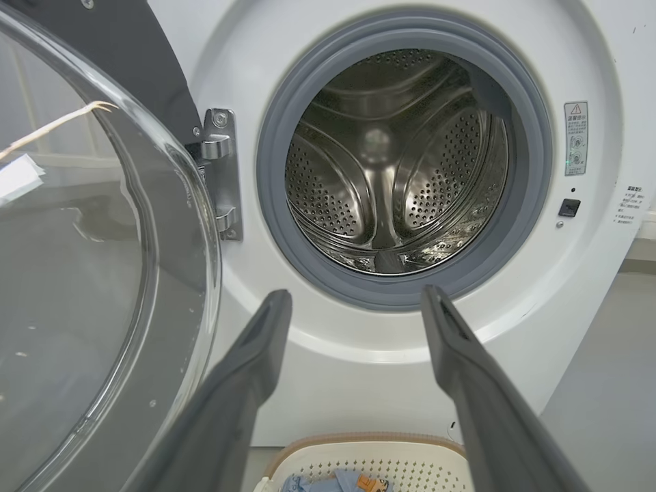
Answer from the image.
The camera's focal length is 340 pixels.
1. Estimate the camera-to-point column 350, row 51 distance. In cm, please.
29.3
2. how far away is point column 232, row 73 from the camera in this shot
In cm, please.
30.4
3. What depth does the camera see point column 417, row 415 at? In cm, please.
51.1
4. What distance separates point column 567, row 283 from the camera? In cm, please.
39.2
